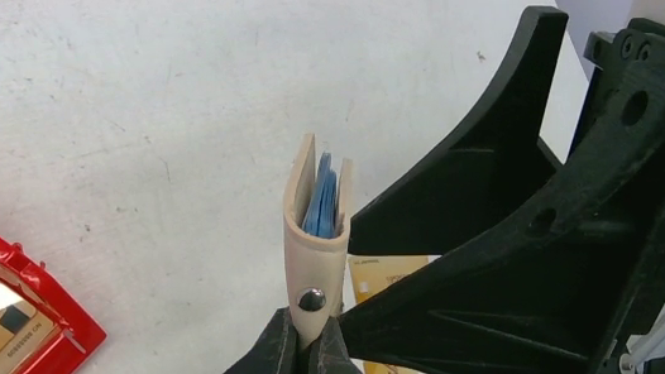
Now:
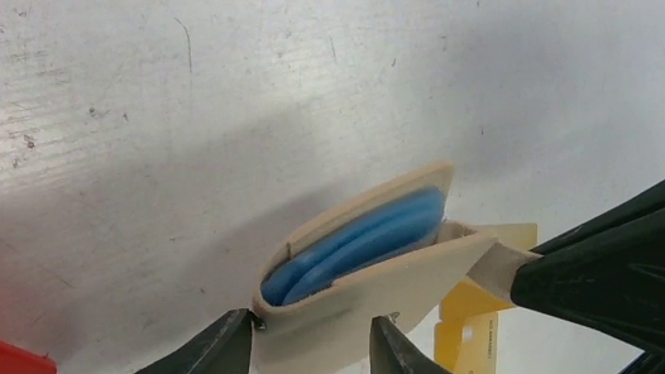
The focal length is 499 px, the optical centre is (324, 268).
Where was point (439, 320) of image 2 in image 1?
hidden
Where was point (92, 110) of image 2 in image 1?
[118, 208]
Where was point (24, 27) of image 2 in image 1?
[83, 173]
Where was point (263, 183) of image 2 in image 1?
[219, 239]
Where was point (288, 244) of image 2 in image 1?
moved
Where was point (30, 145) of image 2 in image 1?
[88, 230]
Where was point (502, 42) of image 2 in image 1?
[370, 138]
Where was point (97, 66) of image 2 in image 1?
[120, 186]
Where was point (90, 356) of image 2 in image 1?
[125, 344]
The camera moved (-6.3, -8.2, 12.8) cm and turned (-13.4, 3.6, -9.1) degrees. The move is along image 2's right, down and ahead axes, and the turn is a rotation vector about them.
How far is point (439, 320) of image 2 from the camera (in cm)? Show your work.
Same point in image 1: hidden, so can't triangulate
Depth ~ 28.5 cm
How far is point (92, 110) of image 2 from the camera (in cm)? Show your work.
Same point in image 1: (118, 208)
Lens distortion: small
With the camera's turn undone = (118, 208) rotated by (13.4, -3.6, 9.1) degrees = (88, 42)
Disparity in y = 42 - 110 = -68 px
Pixels from centre = 42 - 268 = -226 px
Depth = (focal length * move down - pixels from centre * move ahead) / disparity = (499 * (-8.2) - (-226) * 12.8) / (-68) = (-4091.8 - (-2892.8)) / (-68) = -1199 / (-68) = 17.6 cm
